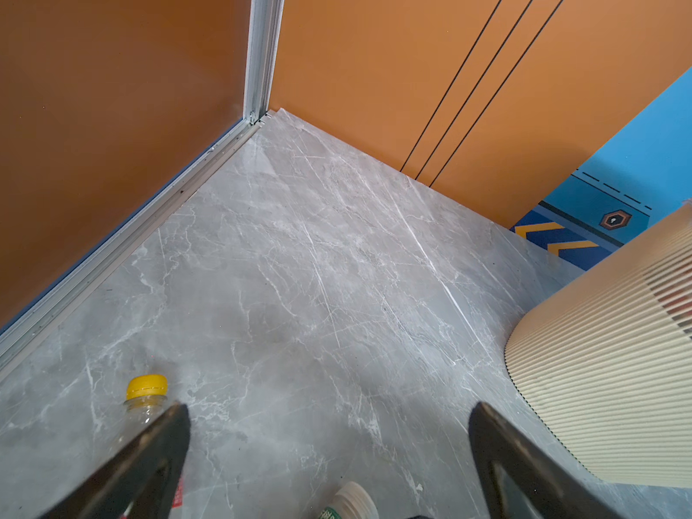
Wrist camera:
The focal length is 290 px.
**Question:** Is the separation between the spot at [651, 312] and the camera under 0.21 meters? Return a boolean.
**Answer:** False

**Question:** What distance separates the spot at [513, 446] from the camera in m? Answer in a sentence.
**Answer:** It's about 0.079 meters away.

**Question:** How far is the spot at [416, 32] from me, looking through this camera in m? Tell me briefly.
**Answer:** Close to 0.478 meters.

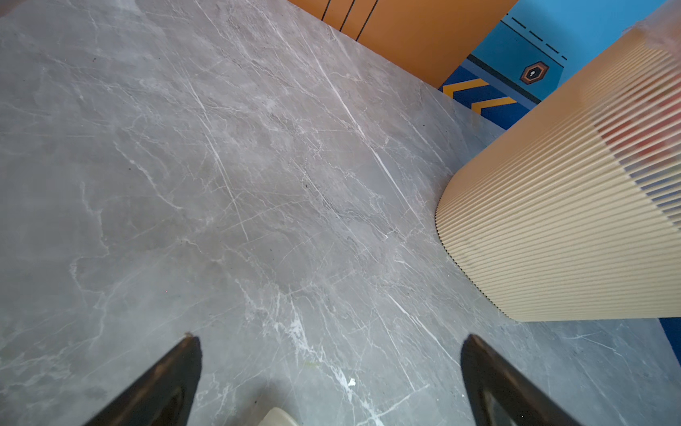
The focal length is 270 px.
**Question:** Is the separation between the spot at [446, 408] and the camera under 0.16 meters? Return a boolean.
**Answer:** False

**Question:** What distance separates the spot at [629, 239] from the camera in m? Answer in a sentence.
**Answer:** It's about 0.235 meters away.

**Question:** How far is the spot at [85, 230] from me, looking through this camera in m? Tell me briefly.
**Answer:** Close to 0.207 meters.

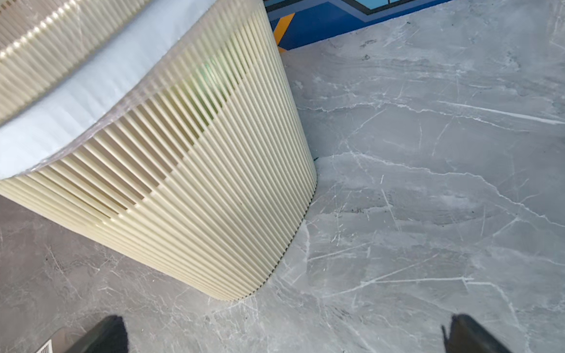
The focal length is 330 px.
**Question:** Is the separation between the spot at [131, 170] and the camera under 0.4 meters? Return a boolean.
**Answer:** True

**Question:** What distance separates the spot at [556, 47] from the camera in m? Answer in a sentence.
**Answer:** It's about 0.390 meters away.

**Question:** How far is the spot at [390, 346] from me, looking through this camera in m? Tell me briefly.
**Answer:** Close to 0.297 meters.

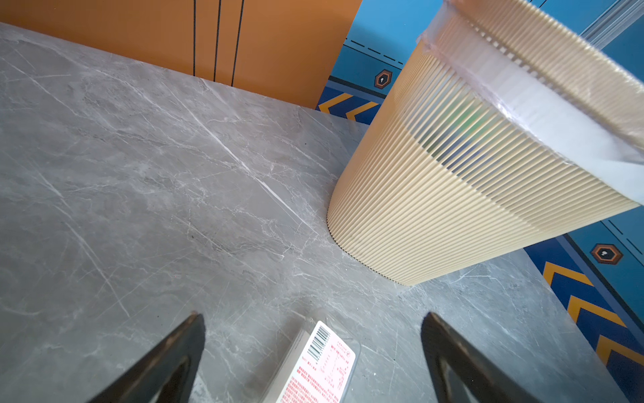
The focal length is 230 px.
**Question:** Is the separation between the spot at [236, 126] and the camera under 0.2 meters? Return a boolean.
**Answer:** False

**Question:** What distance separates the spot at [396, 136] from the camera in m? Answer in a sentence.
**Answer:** It's about 0.234 meters away.

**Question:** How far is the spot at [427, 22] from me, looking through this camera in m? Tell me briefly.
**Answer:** Close to 0.471 meters.

